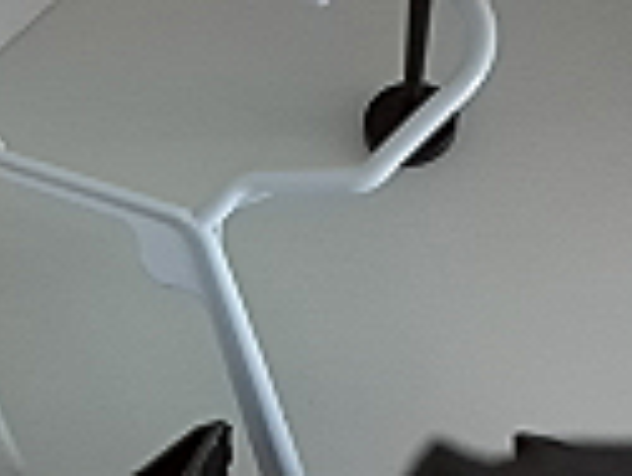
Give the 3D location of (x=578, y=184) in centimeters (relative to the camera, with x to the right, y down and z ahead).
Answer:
(13.2, -2.7, 23.9)

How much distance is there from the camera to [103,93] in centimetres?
25.6

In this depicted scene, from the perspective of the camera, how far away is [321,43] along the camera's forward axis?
264mm

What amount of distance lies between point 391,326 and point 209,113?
150 mm

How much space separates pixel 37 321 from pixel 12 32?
0.178m

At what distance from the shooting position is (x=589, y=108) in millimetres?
252

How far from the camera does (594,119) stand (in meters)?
0.250

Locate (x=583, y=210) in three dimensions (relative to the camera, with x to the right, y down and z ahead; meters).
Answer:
(0.133, -0.014, 0.235)

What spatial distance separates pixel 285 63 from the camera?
260 mm

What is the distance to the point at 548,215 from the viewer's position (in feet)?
0.768

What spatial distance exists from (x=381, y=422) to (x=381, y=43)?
0.204m

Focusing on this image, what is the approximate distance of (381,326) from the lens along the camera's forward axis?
0.711 ft

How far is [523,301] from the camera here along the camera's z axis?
0.223 metres

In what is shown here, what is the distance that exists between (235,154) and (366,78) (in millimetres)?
85
